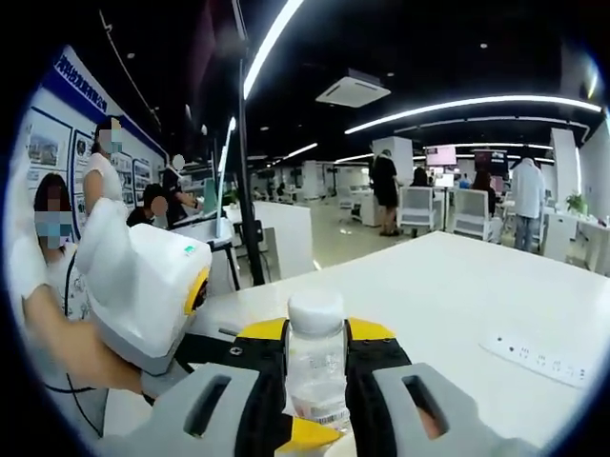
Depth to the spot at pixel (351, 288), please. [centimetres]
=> 45.6 cm from the camera.
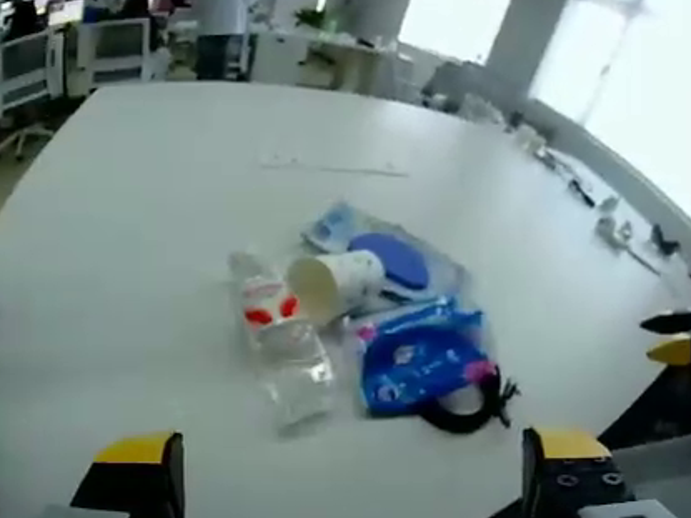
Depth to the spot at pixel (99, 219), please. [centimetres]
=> 38.2 cm from the camera.
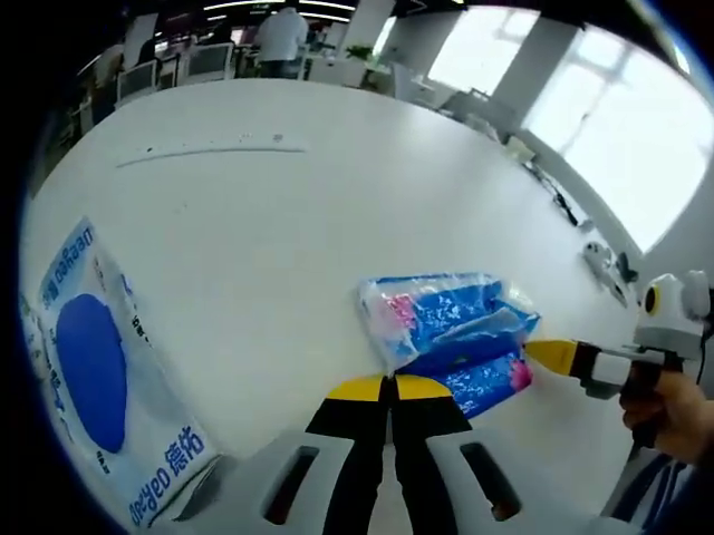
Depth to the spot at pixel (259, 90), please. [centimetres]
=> 39.1 cm from the camera.
